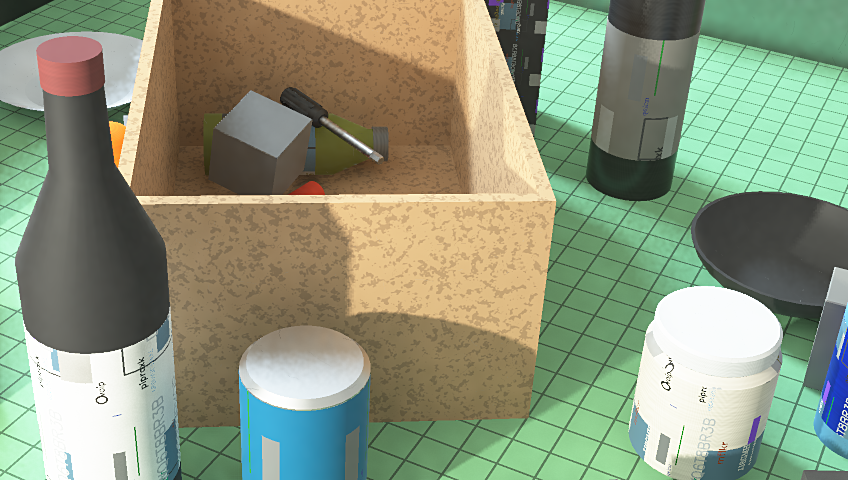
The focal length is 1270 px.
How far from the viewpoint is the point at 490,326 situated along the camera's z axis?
0.806m

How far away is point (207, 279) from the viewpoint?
2.510ft

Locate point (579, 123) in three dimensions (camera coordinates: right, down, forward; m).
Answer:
(0.148, -0.111, 1.214)

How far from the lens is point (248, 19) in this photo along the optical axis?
1072 mm

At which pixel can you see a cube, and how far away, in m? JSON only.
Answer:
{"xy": [259, 147], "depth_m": 0.974}

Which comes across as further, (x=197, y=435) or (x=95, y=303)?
(x=197, y=435)

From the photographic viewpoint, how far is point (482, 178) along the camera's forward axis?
3.200ft

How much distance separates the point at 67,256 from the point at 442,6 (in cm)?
53.8

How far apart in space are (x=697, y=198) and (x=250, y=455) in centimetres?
53.4

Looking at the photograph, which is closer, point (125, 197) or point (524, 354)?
point (125, 197)

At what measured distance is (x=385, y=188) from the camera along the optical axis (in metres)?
1.088

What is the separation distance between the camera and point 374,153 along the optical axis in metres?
1.019

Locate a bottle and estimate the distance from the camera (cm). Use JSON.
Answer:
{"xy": [95, 293], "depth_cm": 62.9}

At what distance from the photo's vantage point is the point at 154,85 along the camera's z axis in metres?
0.904

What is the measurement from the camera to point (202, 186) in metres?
1.075

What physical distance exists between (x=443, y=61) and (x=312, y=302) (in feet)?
1.284

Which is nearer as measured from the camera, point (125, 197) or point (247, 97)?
point (125, 197)

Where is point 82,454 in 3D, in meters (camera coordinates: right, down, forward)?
(-0.184, 0.115, 0.685)

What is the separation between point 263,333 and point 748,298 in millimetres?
305
